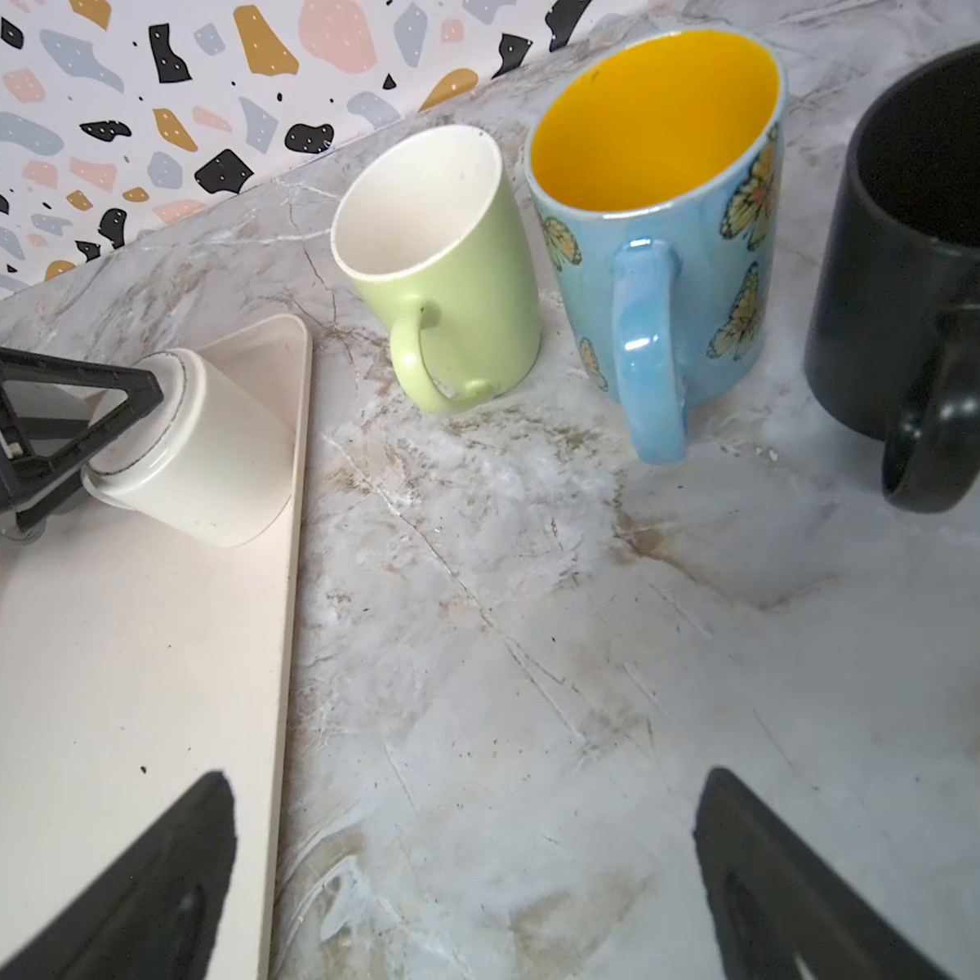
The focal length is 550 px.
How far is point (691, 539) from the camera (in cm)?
23.7
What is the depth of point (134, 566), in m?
0.36
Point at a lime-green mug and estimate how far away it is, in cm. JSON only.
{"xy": [439, 271], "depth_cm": 21.8}
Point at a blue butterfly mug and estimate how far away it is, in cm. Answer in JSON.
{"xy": [660, 222], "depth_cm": 16.8}
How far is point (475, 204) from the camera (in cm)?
26.6
